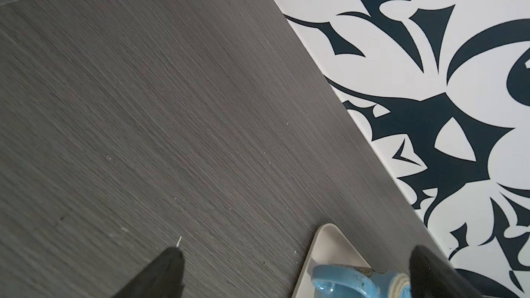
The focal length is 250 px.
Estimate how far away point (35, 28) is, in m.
0.215
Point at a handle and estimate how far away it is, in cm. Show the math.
Location: (327, 275)
Edges: (312, 273), (379, 290)
Size in pixels = √((379 - 312)² + (290 - 273)²) = 69 px
Physical size ≈ 8.1 cm
Depth = focal length · physical size / size in pixels = 250 · 8.1 / 69 = 29.3 cm
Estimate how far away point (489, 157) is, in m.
0.515
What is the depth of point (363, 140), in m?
0.550
